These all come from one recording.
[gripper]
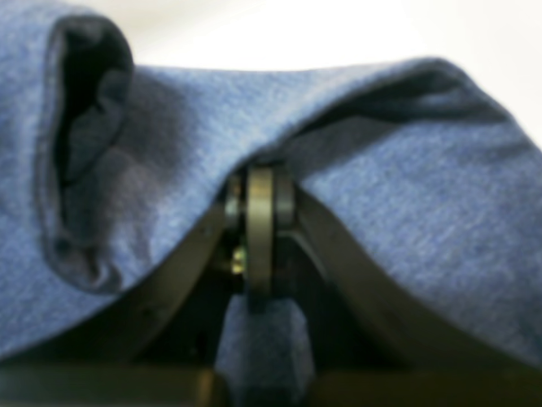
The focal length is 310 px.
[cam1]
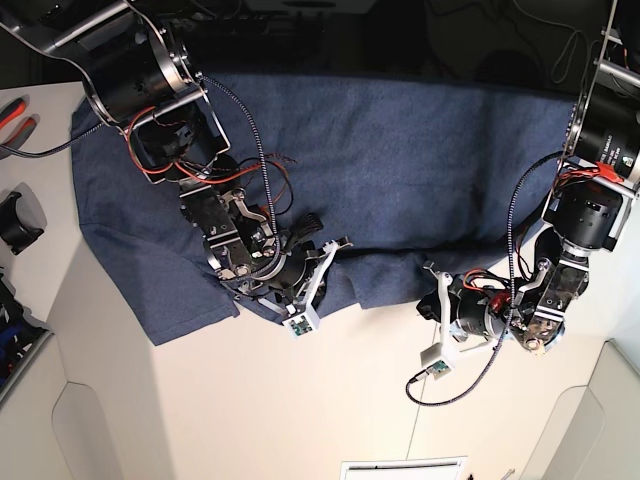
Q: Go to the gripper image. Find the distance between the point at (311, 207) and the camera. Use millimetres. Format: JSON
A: {"value_mm": 90}
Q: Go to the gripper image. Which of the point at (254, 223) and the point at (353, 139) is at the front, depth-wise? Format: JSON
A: {"value": "point at (254, 223)"}
